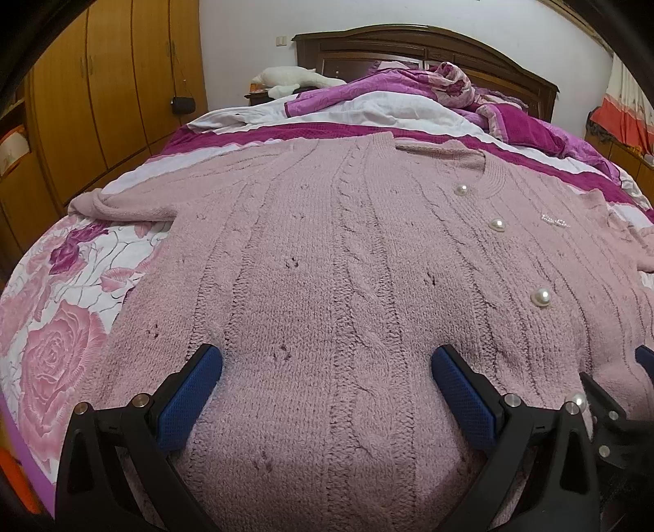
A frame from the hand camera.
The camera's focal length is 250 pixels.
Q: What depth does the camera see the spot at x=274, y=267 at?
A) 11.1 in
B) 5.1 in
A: B
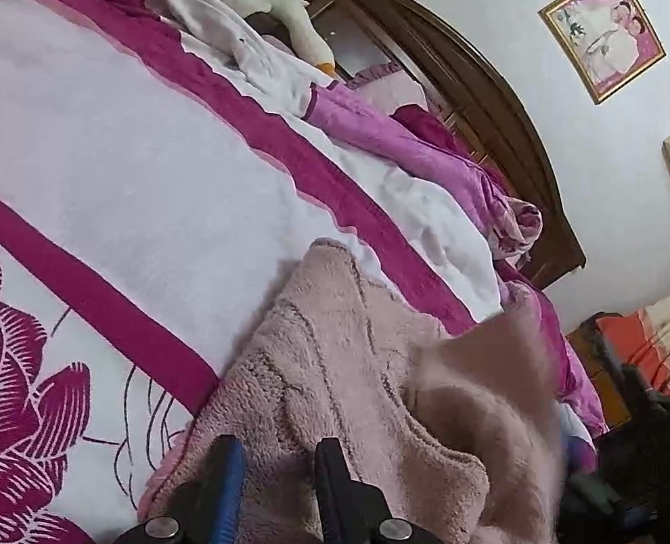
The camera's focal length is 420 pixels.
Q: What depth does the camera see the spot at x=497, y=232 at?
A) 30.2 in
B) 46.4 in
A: A
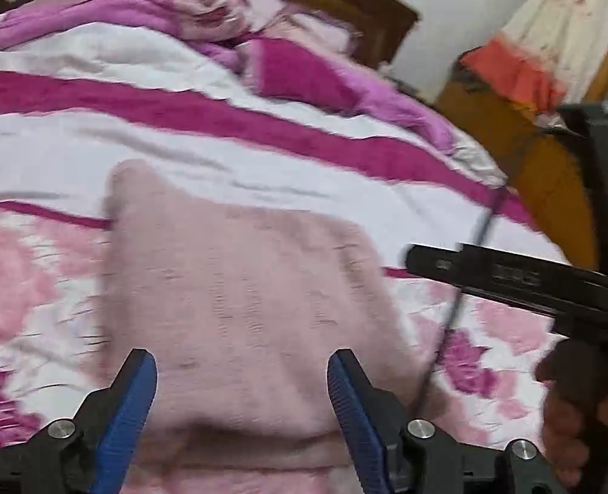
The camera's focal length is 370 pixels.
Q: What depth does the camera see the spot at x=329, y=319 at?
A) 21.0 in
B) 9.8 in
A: B
